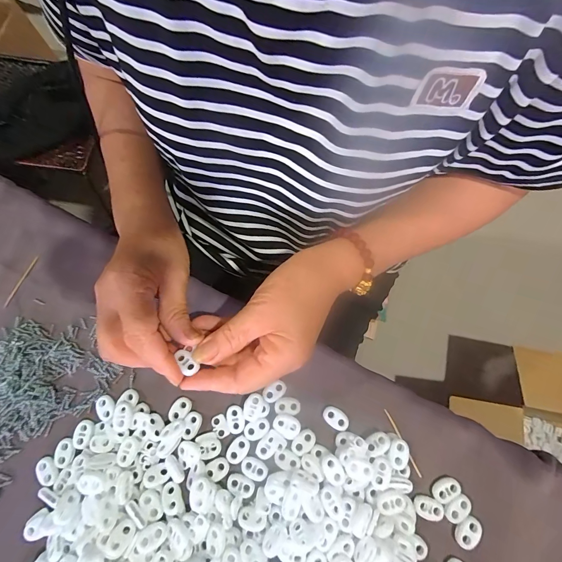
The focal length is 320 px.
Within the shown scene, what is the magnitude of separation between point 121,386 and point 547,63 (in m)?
0.365

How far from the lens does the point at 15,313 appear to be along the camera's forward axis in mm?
303

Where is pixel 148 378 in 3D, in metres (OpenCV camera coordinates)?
(-0.123, 0.089, 0.293)

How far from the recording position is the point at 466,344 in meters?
0.815

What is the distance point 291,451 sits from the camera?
27.3 centimetres

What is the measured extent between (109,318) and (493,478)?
0.322 m

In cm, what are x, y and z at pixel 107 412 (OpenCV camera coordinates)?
(-15.2, 11.5, 27.7)

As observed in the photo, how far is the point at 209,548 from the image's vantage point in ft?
0.799

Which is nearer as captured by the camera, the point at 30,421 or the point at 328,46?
the point at 328,46

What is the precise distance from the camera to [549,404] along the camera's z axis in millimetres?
560

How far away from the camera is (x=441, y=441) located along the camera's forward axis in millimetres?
281

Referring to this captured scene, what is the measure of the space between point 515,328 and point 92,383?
1.345 meters

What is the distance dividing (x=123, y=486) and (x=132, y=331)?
0.426ft

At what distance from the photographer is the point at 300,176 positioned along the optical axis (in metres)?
0.260

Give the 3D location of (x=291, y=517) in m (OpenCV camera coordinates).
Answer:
(0.007, 0.179, 0.250)

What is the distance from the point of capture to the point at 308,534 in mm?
244

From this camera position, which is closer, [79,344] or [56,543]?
[56,543]

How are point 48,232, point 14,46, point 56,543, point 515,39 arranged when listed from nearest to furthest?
point 515,39, point 56,543, point 48,232, point 14,46

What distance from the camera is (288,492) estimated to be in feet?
0.831

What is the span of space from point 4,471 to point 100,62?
0.359 metres

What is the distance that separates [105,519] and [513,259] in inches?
57.97

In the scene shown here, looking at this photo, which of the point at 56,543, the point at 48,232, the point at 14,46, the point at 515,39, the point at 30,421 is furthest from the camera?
the point at 14,46

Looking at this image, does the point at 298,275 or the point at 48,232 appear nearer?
the point at 298,275
